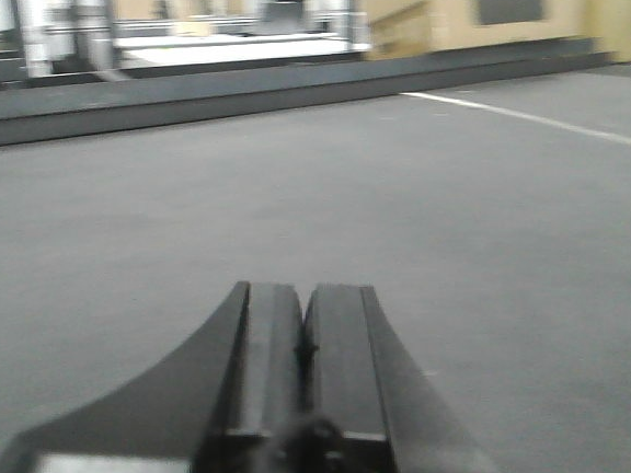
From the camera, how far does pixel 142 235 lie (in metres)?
0.540

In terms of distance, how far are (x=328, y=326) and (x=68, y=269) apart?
0.434m

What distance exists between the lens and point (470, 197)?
621mm

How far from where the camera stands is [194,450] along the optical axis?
6.4 centimetres

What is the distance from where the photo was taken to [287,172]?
72.7cm

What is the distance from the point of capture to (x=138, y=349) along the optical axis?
36.6 cm

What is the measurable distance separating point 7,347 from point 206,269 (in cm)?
16.3

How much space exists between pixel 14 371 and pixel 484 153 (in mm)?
643

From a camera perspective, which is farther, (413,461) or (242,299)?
(242,299)

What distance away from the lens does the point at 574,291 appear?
1.424 ft

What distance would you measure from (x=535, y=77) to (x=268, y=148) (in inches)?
33.54

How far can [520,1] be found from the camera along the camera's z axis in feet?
4.442

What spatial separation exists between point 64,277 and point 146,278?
7.3 cm

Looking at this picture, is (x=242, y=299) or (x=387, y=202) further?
(x=387, y=202)

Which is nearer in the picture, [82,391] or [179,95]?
[82,391]

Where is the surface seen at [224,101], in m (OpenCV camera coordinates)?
(-0.183, -0.271, 1.062)

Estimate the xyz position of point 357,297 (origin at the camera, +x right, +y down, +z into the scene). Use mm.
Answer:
(9, 13, 118)

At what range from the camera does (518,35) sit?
138.4 centimetres

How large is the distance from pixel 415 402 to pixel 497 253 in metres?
0.433

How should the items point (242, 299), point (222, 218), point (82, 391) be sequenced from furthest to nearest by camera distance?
point (222, 218) → point (82, 391) → point (242, 299)

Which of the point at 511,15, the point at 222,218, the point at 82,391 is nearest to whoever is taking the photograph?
the point at 82,391

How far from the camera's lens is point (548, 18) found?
1412 mm

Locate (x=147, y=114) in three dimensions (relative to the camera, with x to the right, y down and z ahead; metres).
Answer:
(-0.316, -0.229, 0.994)
